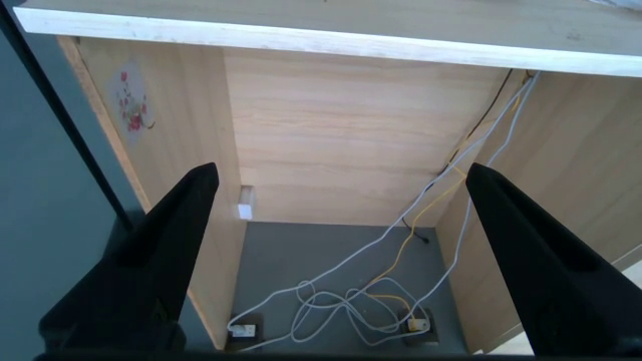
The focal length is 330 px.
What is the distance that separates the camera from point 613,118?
618 mm

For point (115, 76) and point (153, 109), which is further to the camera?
point (153, 109)

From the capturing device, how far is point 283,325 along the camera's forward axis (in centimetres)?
103.6

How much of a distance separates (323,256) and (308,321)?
224 mm

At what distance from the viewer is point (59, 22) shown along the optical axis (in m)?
0.246

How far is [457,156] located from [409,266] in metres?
0.417

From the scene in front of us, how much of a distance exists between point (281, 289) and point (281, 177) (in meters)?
0.358

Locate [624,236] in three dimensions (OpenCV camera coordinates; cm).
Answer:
(52.3, 8.3, 59.6)

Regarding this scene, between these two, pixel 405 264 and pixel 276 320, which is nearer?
pixel 276 320

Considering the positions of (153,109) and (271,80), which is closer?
(153,109)

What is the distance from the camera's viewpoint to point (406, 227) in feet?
4.193

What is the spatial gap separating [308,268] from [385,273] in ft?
0.865

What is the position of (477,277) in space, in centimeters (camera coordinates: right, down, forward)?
(46.1, 26.4, 100.9)

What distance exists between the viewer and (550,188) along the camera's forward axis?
0.752 meters

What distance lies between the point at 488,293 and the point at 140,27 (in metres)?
1.020

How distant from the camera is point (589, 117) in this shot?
0.666 meters

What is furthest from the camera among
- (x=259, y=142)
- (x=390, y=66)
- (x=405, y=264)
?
(x=405, y=264)

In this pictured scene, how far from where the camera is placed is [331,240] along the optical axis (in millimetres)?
1226

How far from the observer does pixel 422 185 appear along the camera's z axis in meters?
1.112

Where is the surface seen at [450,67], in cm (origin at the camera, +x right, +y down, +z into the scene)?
(30.9, -28.8, 81.5)

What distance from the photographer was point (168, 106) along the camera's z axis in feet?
1.560

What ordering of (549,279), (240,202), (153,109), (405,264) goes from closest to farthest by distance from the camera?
(549,279)
(153,109)
(240,202)
(405,264)

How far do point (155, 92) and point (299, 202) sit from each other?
30.32 inches
